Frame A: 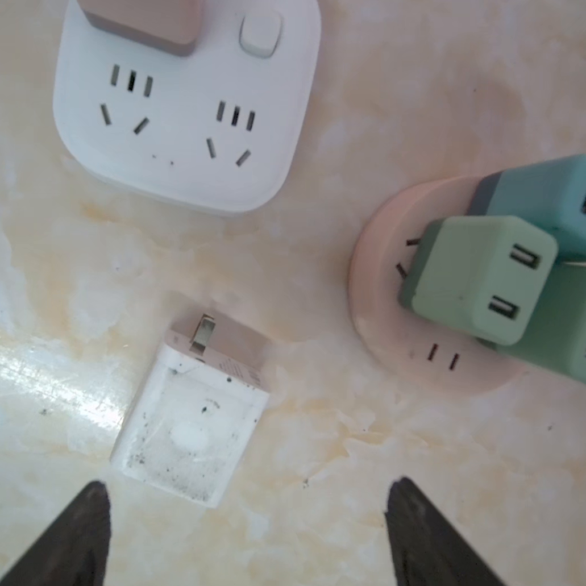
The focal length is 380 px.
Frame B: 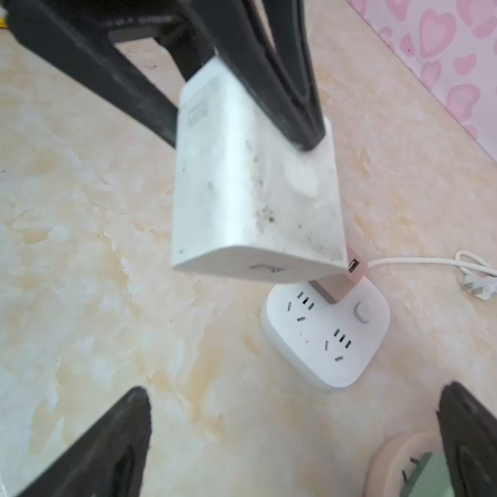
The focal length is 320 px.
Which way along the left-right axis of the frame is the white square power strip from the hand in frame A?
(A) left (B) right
A
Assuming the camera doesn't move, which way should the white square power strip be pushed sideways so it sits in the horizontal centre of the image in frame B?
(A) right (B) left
B
